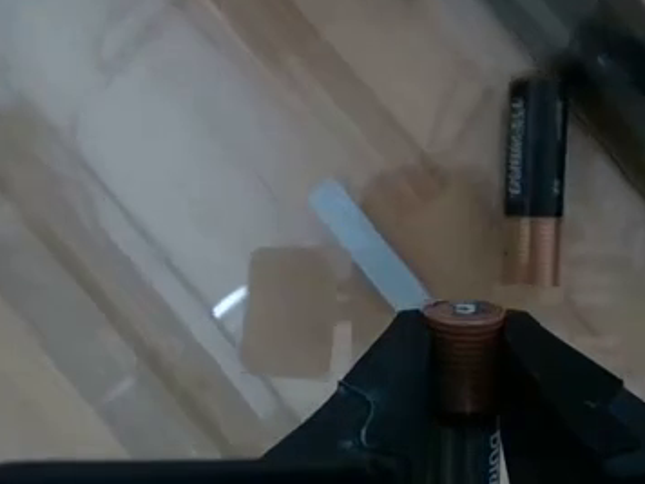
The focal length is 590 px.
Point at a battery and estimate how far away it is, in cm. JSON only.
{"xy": [537, 104], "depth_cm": 13.3}
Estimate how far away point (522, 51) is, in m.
0.144
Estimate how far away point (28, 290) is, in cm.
15.8
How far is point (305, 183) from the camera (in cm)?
15.1
